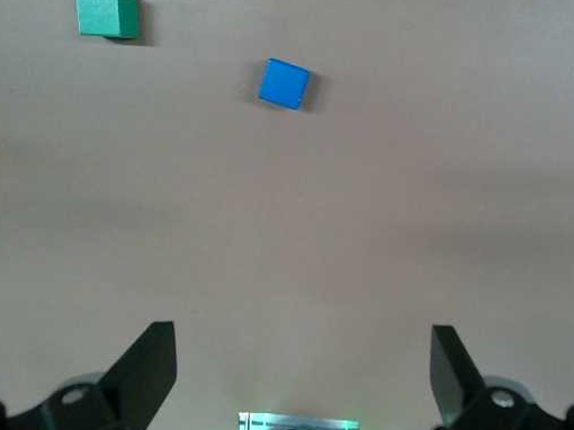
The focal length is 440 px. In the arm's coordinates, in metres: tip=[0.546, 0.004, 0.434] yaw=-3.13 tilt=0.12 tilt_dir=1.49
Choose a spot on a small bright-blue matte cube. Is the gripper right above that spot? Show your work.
Small bright-blue matte cube: pixel (285, 79)
Spot straight below the gripper: (328, 146)
Error right in the picture: about -0.049 m
Error up in the picture: about 0.090 m
Picture right, in the arm's axes = (cos(yaw), sin(yaw)) = (cos(-3.13), sin(-3.13)) = (-1.000, -0.012)
Picture up, in the arm's axes = (-sin(yaw), cos(yaw)) = (0.012, -1.000)
Move = error right * picture right + error up * picture up = -0.049 * (-1.000, -0.012) + 0.090 * (0.012, -1.000) = (0.050, -0.089) m
Goal = tip + move = (0.546, 0.004) + (0.050, -0.089) = (0.596, -0.085) m
Distance to move = sqrt(0.050^2 + (-0.089)^2) = 0.102 m
Lined up (within 0.02 m)? 0.102 >= 0.02, so no
